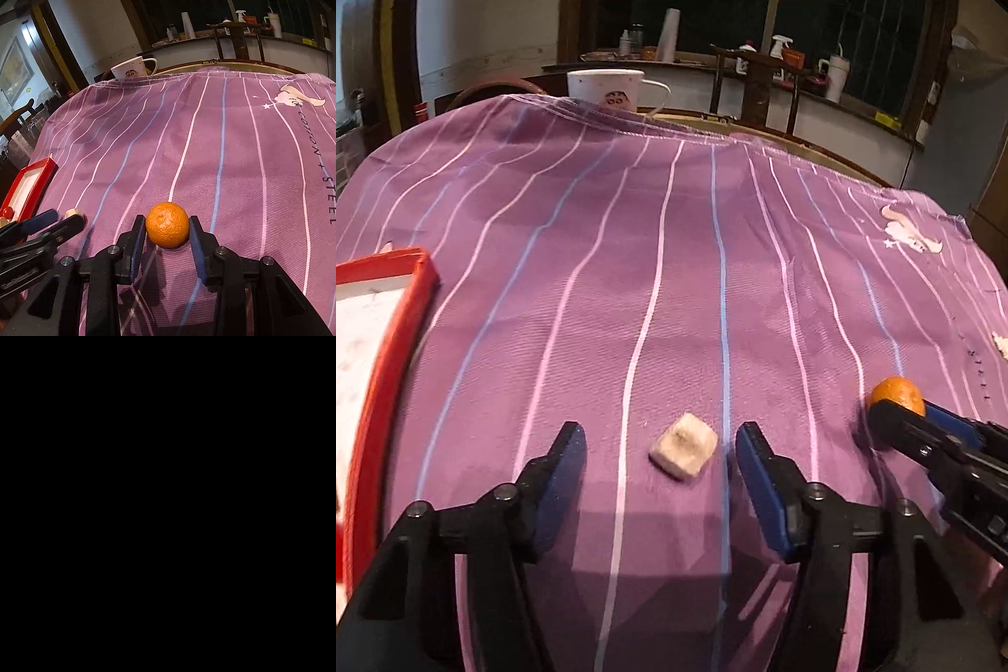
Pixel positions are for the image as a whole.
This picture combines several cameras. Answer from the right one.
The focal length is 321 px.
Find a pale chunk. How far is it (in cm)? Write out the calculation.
Location: (683, 452)
Edges: (664, 432), (707, 463)
Apparent size = √((707 − 664)² + (463 − 432)²) = 53 px
Physical size ≈ 2.0 cm
Distance from the camera = focal length × physical size / apparent size = 321 × 2.0 / 53 = 12.1 cm
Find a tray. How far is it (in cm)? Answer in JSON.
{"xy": [394, 349], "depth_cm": 11.6}
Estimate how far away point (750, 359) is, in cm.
16.2
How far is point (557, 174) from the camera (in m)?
0.272
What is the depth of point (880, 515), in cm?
6.4
